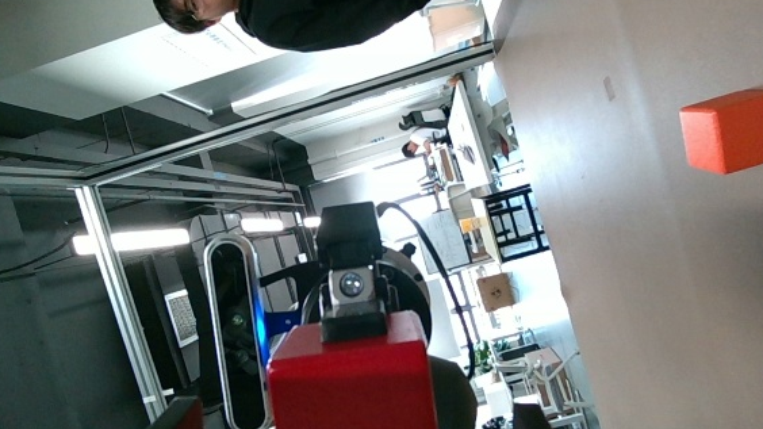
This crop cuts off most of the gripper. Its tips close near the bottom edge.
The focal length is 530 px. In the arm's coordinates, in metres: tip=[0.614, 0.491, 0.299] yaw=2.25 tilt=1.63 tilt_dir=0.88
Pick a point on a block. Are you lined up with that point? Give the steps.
Block: pixel (735, 131)
Where the gripper would land, going straight down: right of the picture
Error right in the picture ~ 0.029 m, ignoring height (the point only appears left of the landing spot because of the viewpoint)
Error up in the picture ~ -0.239 m
Picture right, in the arm's axes = (cos(yaw), sin(yaw)) = (cos(2.25), sin(2.25)) = (-0.628, 0.778)
Picture up, in the arm's axes = (-sin(yaw), cos(yaw)) = (-0.778, -0.628)
Move = error right * picture right + error up * picture up = 0.029 * (-0.628, 0.778) + (-0.239) * (-0.778, -0.628) = (0.168, 0.173) m
Target = tip + move = (0.614, 0.491) + (0.168, 0.173) = (0.782, 0.664) m
Length of the move = sqrt(0.168**2 + 0.173**2) = 0.241 m
Lined up (within 0.02 m)? 0.241 >= 0.02, so no
